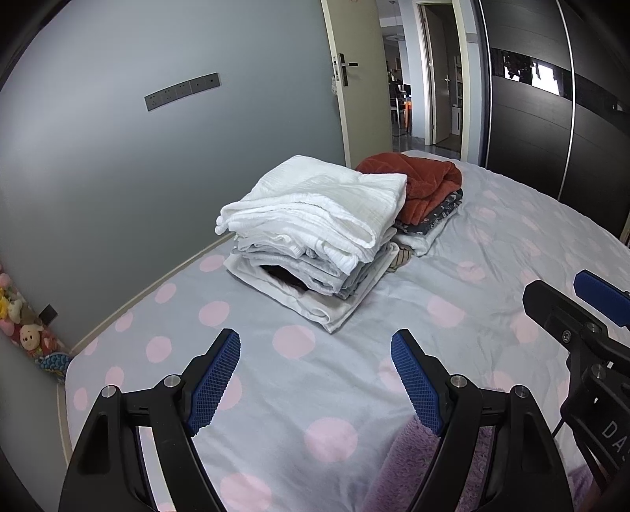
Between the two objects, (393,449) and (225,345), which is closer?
(225,345)

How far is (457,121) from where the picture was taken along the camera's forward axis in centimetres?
271.2

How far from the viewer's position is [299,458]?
0.25 metres

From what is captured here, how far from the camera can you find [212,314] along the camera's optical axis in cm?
45.2

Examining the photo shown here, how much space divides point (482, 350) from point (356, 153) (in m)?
1.63

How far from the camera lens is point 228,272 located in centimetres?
53.6

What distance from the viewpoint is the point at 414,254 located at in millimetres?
499

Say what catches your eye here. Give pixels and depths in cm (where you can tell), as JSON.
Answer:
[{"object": "grey wall", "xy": [118, 158], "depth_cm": 78.3}, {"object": "dark wardrobe", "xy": [551, 118]}, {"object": "open door", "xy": [362, 79], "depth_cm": 131.1}, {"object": "rust-red garment", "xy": [425, 185], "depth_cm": 47.3}, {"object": "fluffy purple garment", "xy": [410, 469], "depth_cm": 14.1}]

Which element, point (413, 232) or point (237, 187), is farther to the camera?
point (237, 187)

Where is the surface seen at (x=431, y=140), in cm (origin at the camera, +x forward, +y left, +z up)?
(248.1, -145.7, 159.2)

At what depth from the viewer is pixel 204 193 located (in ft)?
4.00

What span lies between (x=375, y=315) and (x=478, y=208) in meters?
0.51

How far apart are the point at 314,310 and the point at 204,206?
1.15 meters

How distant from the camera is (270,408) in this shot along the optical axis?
1.004 ft

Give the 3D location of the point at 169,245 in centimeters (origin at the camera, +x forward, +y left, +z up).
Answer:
(121.6, 82.8, 13.1)

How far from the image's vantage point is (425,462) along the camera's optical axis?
0.14 m

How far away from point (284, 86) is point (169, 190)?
2.923 ft

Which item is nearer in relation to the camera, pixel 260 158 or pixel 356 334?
pixel 356 334
